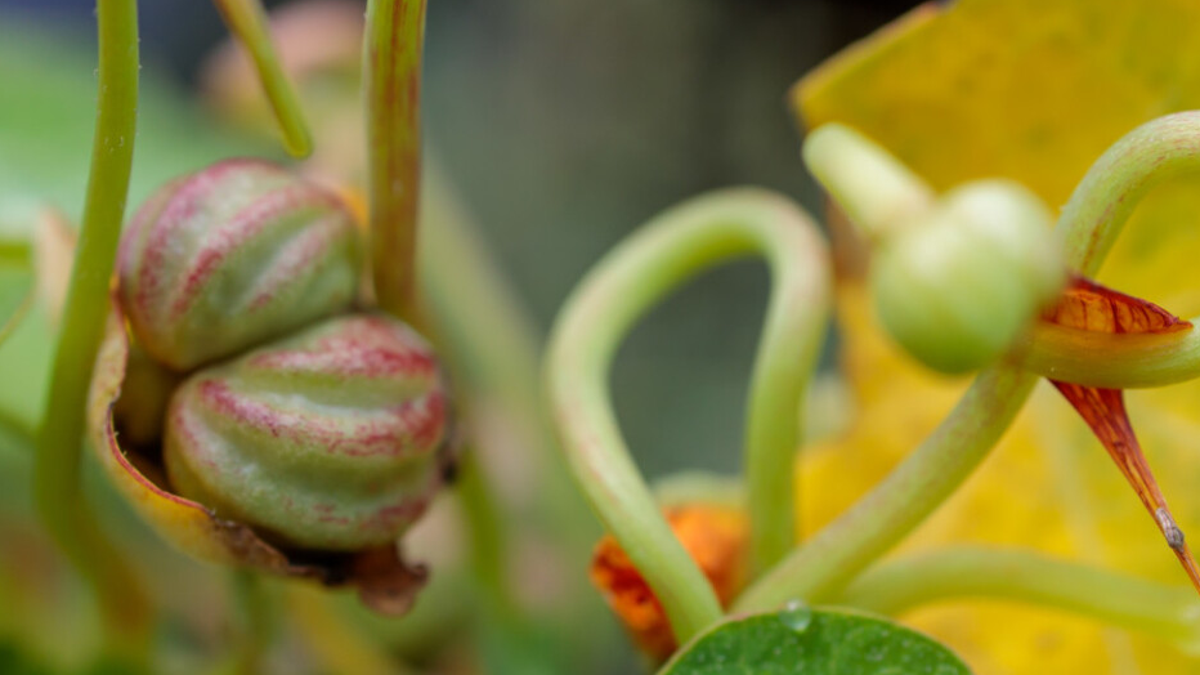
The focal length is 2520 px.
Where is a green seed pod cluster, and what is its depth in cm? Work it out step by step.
Pixel: (277, 363)
Edges: (173, 186), (380, 541)
Apparent size = sqrt((380 - 173)^2 + (541 - 186)^2) = 411 px
Physical size ≈ 1.3 cm
Depth = focal length * physical size / apparent size = 2520 * 1.3 / 411 = 8.0 cm
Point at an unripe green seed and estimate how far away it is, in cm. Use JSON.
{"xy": [316, 436], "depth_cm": 8.1}
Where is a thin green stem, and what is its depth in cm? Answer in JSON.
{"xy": [93, 235], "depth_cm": 8.0}
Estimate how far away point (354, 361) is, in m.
0.083
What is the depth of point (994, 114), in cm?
9.4
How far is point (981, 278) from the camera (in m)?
0.068
